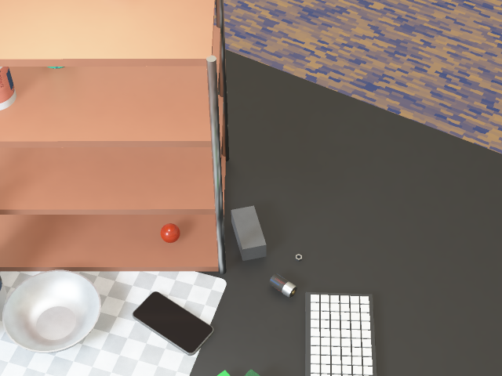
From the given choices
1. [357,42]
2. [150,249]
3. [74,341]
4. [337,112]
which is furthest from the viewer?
[357,42]

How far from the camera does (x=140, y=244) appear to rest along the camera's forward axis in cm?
174.5

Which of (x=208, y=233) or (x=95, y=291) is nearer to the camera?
(x=95, y=291)

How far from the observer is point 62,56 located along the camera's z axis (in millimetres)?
1310

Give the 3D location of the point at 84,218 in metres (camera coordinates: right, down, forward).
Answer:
(-0.346, 0.063, 1.791)

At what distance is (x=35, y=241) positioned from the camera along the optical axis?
5.743 ft

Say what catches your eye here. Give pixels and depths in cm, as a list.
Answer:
- phone (172, 323): 162.9 cm
- ball (170, 233): 171.8 cm

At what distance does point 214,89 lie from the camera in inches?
52.88

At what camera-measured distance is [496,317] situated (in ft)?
5.393

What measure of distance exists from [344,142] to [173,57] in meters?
0.733

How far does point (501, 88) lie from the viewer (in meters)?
3.038

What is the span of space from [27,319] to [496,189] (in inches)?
39.78

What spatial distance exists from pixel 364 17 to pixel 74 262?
6.394ft

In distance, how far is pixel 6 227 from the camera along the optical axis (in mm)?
1775

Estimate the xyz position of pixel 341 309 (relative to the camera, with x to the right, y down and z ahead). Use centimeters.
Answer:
(17.2, 23.2, 163.7)

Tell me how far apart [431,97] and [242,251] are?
1.513 m

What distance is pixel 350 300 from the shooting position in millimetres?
1655

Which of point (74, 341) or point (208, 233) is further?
point (208, 233)
